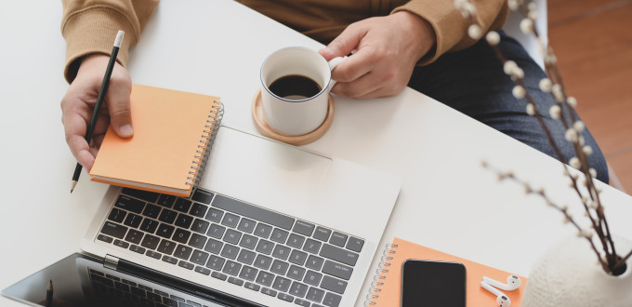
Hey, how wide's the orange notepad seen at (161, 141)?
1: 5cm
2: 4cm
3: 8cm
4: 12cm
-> 4
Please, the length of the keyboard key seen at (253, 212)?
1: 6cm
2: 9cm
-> 2
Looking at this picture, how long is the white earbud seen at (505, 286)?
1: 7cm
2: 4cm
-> 2
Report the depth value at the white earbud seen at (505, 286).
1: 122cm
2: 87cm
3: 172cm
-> 2
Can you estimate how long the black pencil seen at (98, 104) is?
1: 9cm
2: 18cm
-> 2
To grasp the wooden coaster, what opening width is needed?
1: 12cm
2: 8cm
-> 2
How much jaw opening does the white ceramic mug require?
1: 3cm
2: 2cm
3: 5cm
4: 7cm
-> 4
